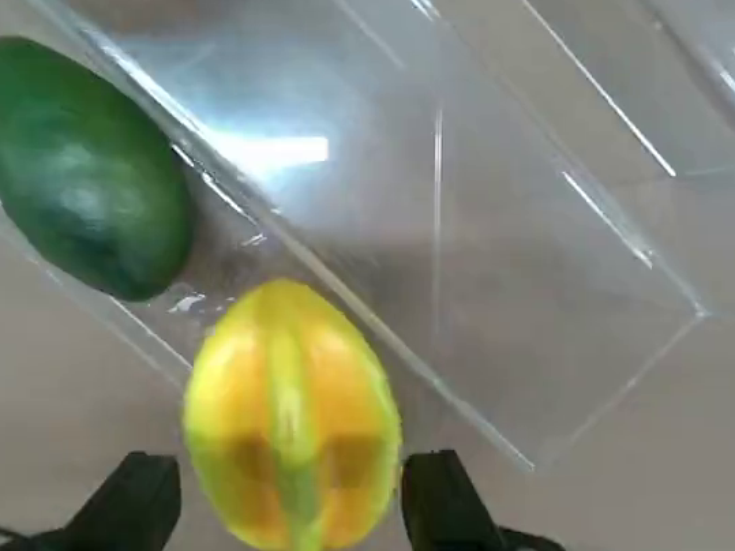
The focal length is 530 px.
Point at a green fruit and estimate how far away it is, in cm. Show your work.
Location: (81, 168)
Opposite edges: (14, 223), (135, 102)
Size in the image = sqrt((135 - 14)^2 + (223 - 102)^2) = 171 px
Real size ≈ 5.4 cm
Distance = focal length * real size / size in the image = 530 * 5.4 / 171 = 16.7 cm
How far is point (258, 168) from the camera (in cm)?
23.8
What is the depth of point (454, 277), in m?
0.252
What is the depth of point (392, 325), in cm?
25.5
